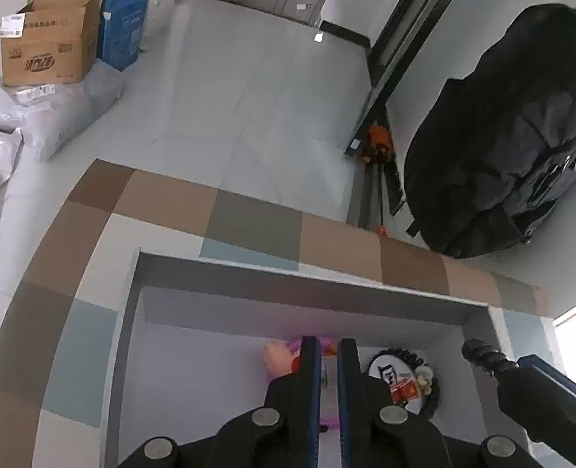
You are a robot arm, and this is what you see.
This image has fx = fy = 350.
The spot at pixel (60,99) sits 0.686 meters from the camera.
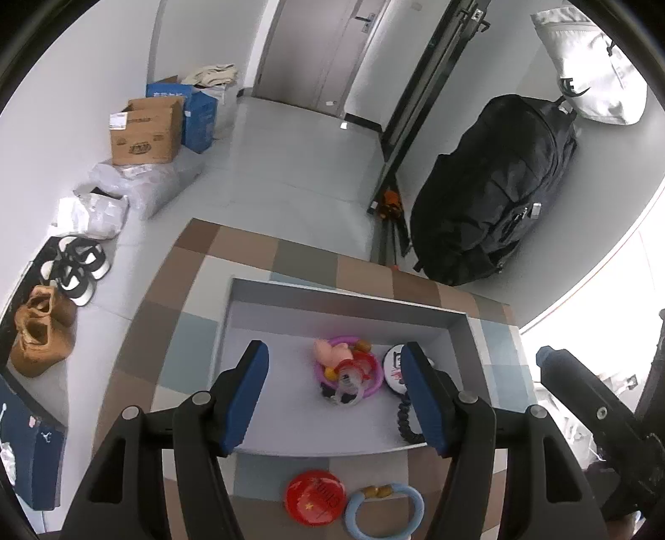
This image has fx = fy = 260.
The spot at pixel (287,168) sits 1.189 meters from the camera.
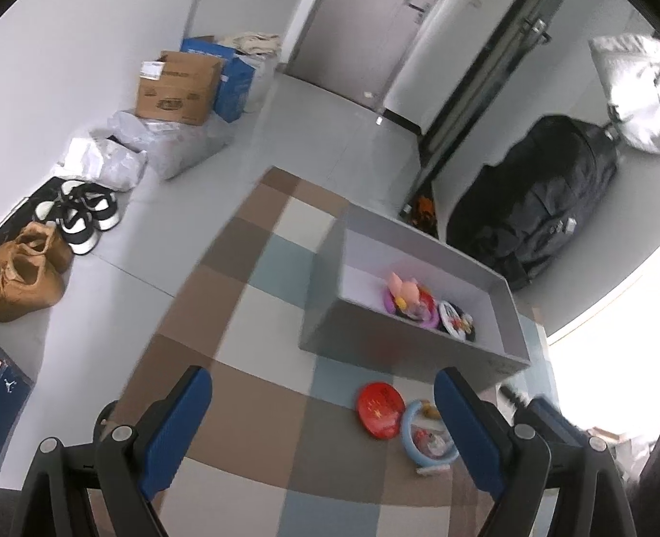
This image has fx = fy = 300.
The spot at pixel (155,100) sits 0.737 meters from the camera.
